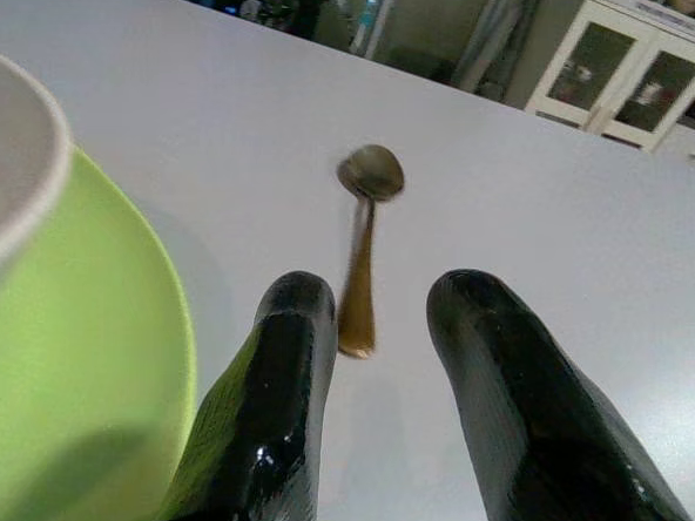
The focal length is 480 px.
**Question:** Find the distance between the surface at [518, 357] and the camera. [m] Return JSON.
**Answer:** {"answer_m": 0.071}

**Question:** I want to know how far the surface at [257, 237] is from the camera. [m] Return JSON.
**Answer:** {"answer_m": 0.221}

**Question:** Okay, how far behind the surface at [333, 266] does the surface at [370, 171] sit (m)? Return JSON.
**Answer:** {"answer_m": 0.081}

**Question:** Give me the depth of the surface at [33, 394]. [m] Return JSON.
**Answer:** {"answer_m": 0.126}

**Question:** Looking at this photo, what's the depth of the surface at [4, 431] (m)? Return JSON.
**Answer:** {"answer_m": 0.118}

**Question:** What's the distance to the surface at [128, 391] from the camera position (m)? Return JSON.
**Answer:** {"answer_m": 0.130}

